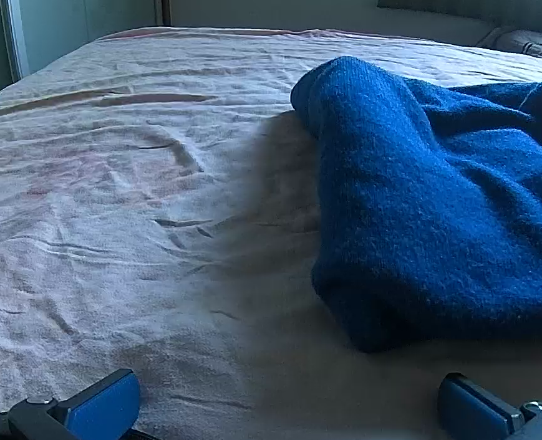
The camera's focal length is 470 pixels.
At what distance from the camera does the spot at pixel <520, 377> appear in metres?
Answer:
0.140 m
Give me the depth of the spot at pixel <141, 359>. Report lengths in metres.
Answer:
0.157 m
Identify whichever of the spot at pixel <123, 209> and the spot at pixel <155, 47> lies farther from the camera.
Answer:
the spot at pixel <155, 47>
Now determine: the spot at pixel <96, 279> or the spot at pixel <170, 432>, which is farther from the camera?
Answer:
the spot at pixel <96, 279>
